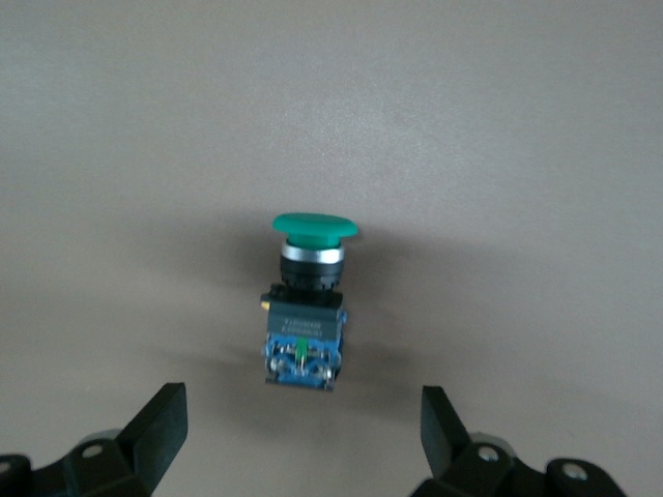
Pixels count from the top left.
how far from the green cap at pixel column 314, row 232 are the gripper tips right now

approx. 7 centimetres

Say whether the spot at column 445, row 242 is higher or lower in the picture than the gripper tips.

higher

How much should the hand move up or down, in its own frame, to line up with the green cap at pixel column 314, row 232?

7 centimetres up

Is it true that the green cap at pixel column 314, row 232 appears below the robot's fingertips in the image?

no

